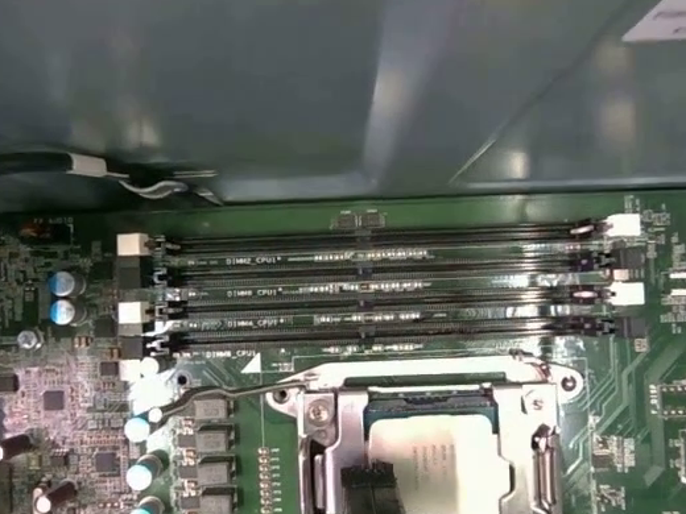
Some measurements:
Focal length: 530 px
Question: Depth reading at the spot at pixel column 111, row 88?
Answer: 0.09 metres

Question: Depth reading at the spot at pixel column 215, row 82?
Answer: 0.09 metres

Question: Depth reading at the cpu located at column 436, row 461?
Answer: 0.16 metres

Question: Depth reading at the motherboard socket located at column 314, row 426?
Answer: 0.16 metres

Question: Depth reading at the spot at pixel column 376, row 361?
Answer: 0.17 metres

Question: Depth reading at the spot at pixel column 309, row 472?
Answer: 0.16 metres

